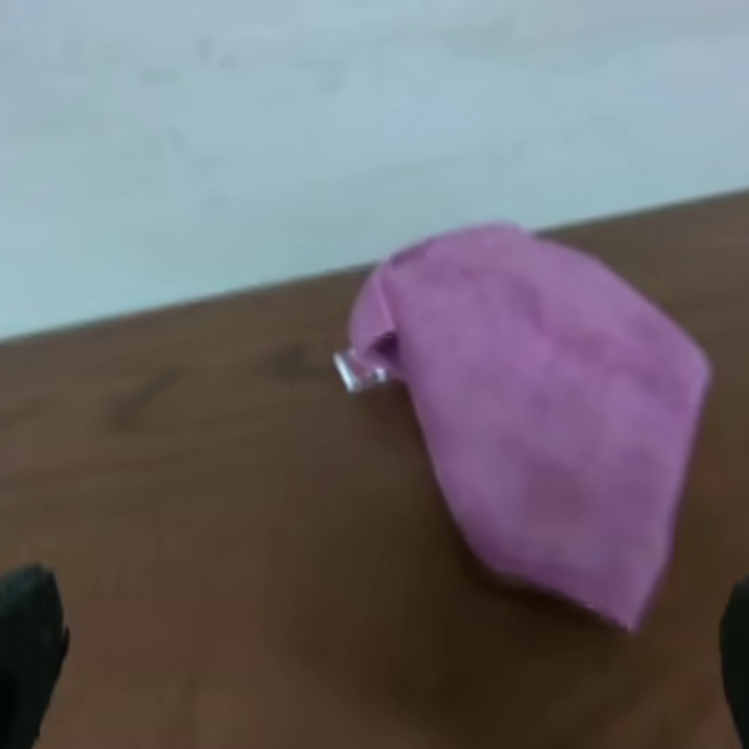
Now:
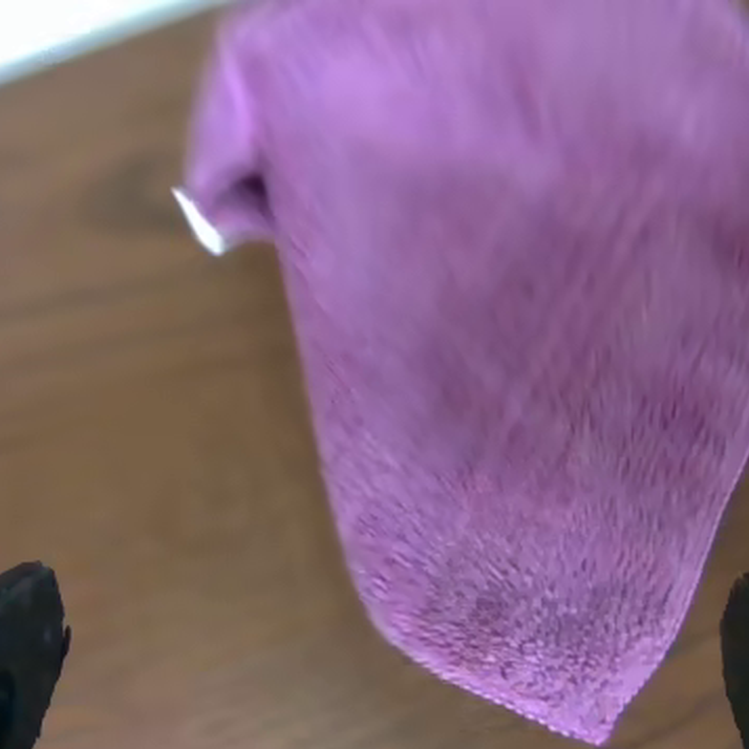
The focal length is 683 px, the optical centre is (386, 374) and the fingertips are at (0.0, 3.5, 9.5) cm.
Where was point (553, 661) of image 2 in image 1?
[597, 577]
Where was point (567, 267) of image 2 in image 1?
[567, 391]
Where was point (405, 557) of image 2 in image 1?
[502, 524]
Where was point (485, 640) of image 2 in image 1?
[557, 566]
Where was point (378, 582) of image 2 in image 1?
[486, 536]
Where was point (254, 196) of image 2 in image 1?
[385, 354]
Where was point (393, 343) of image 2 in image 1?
[479, 422]
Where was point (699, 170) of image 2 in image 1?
[627, 351]
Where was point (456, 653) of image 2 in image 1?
[541, 572]
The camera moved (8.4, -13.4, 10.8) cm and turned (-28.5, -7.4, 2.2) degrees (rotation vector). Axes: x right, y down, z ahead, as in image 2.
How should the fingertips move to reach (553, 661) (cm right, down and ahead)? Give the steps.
Match in image 1: (597, 577)
Lens distortion: small
With the camera's turn undone = (597, 577) rotated by (28.5, 7.4, -2.2) degrees = (696, 220)
Shift in y = 220 − 661 = -441 px
Pixels from centre = 220 − 374 = -154 px
Depth = (focal length × move down − pixels from centre × move ahead) ÷ shift = (683 × (-13.4) − (-154) × 10.8) ÷ (-441) = (-9152.2 − (-1663.2)) ÷ (-441) = -7489 ÷ (-441) = 17.0 cm
Right of the camera = (x − centre x) × depth ÷ focal length = (553 − 386) × 17.0 ÷ 683 = 4.2 cm
Down from the camera = (y − centre y) × depth ÷ focal length = (661 − 374) × 17.0 ÷ 683 = 7.1 cm
From the fingertips = (right, down, depth) − fingertips = (4.2, 7.1, 17.0) − (0.0, 3.5, 9.5) = (4.2, 3.6, 7.5) cm
Between the fingers? no
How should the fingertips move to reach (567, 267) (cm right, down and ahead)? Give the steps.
Match in image 1: (567, 391)
Lens distortion: small
With the camera's turn undone = (567, 391) rotated by (28.5, 7.4, -2.2) degrees = (691, 5)
Shift in y = 5 − 267 = -262 px
Pixels from centre = 5 − 374 = -369 px
Depth = (focal length × move down − pixels from centre × move ahead) ÷ shift = (683 × (-13.4) − (-369) × 10.8) ÷ (-262) = (-9152.2 − (-3985.2)) ÷ (-262) = -5167 ÷ (-262) = 19.7 cm
Right of the camera = (x − centre x) × depth ÷ focal length = (567 − 386) × 19.7 ÷ 683 = 5.2 cm
Down from the camera = (y − centre y) × depth ÷ focal length = (267 − 374) × 19.7 ÷ 683 = -3.1 cm
From the fingertips = (right, down, depth) − fingertips = (5.2, -3.1, 19.7) − (0.0, 3.5, 9.5) = (5.2, -6.6, 10.2) cm
Between the fingers? no
